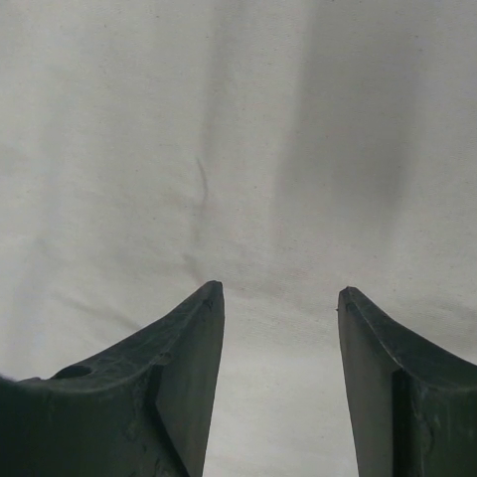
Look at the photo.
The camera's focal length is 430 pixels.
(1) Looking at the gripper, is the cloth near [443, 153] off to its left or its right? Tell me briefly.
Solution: Should be right.
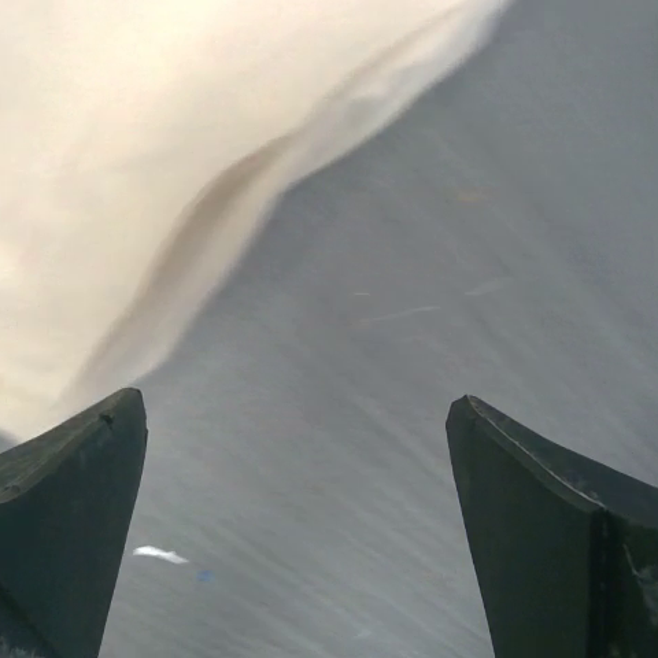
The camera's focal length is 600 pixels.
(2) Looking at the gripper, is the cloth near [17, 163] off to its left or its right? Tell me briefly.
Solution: Should be left.
